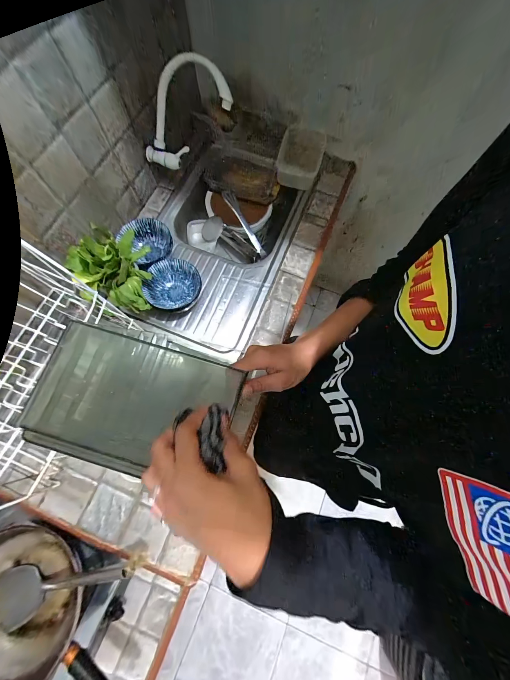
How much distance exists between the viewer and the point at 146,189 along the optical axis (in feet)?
2.658

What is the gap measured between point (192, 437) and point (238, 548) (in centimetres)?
9.5

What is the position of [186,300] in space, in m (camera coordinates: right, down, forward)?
(-0.195, -0.113, 0.691)

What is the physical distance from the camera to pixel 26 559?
56.3cm

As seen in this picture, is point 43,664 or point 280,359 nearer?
point 280,359

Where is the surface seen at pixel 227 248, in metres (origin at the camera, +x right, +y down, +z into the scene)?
(-0.103, -0.341, 0.896)

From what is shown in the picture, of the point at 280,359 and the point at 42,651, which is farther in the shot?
the point at 42,651

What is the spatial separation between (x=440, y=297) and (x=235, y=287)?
1.956 feet

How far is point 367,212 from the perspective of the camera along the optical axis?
3.334ft

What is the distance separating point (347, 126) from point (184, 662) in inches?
90.34

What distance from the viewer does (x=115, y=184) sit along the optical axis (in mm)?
685

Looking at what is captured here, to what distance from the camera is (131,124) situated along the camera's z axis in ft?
2.246

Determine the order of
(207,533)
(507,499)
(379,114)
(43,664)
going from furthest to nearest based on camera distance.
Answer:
(379,114) → (43,664) → (207,533) → (507,499)

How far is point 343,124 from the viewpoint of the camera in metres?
0.784

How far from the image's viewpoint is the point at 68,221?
0.596m

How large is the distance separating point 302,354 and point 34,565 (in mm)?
794

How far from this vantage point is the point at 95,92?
1.854 ft

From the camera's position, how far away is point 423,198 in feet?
3.198

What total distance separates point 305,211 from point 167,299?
0.518 m

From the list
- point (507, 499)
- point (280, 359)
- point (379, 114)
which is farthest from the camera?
point (379, 114)

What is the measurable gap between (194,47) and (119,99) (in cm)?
25.1

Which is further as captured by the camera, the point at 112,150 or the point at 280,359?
the point at 112,150

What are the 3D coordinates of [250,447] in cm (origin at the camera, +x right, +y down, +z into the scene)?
(-1.2, 26.6, 59.8)
